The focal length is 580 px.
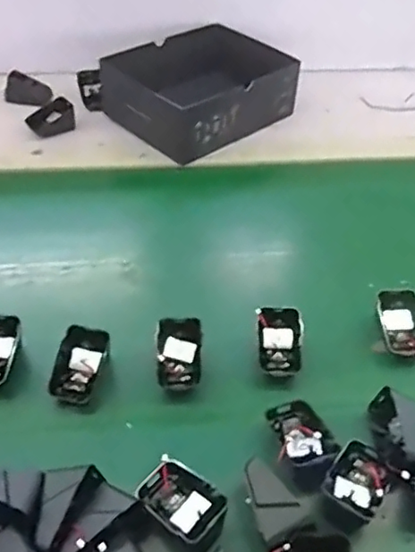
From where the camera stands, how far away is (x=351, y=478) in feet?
1.581

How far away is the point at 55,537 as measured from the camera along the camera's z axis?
0.425 m

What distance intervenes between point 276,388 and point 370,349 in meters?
0.112

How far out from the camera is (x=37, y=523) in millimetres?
438

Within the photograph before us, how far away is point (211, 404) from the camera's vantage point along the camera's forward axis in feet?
1.810

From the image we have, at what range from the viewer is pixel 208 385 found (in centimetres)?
56.7

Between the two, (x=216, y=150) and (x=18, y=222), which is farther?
(x=216, y=150)

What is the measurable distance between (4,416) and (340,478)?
0.305 metres

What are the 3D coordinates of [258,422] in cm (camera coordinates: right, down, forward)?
(4.8, 13.5, 54.1)

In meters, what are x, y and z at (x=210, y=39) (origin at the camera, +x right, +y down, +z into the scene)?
(0.005, -0.394, 0.956)

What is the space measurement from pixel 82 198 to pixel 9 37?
24.73 inches

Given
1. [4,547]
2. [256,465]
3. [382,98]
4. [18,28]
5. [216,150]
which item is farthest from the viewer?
[18,28]

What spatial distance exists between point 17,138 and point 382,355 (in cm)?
59.0

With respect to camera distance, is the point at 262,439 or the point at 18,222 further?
the point at 18,222

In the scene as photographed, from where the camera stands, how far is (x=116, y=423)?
20.87 inches

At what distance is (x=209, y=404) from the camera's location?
1.810ft

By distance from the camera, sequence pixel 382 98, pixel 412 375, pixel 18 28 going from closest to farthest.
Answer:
1. pixel 412 375
2. pixel 382 98
3. pixel 18 28

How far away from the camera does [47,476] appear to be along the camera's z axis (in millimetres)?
457

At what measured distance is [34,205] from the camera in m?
0.749

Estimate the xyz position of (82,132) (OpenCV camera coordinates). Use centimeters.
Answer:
(-18.4, -21.3, 85.9)

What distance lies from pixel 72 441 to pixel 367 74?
81.1 centimetres

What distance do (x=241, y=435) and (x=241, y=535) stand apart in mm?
93

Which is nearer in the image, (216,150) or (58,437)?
(58,437)
